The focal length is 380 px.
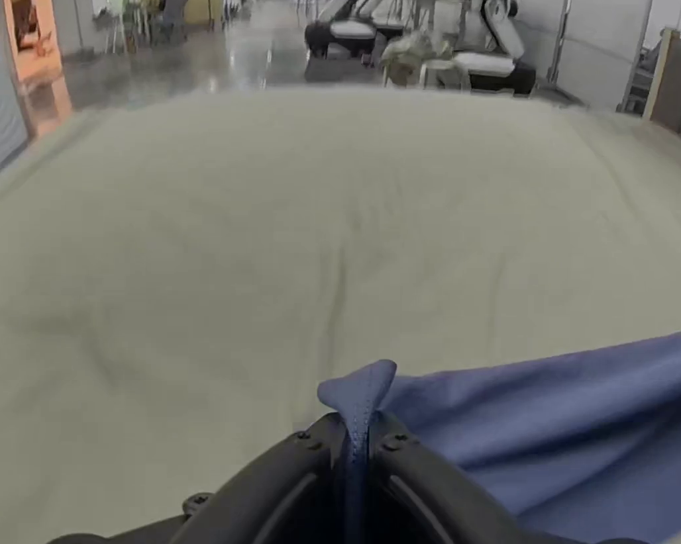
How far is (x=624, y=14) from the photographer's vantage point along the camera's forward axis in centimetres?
181.5

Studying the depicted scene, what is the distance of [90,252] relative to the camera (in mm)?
404

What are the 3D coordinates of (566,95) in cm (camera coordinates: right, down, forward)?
(207.1, -161.8, 279.9)

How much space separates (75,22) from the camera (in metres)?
4.57

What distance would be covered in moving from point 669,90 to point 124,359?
5.320ft

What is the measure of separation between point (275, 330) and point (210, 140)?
1.583 feet

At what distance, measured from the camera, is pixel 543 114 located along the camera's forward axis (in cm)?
89.5

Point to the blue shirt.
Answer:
(582,421)

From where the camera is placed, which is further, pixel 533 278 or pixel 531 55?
pixel 531 55

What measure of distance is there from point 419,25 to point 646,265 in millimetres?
4438

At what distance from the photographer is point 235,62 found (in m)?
3.67

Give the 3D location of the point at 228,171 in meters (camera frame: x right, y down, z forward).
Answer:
(-0.174, -0.154, 0.553)

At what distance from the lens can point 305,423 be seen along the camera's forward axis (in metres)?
0.26

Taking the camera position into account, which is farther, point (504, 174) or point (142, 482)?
point (504, 174)

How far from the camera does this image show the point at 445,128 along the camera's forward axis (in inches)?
28.53

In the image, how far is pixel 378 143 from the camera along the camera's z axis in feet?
2.11

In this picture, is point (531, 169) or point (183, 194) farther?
point (531, 169)

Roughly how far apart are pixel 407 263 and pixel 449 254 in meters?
0.05
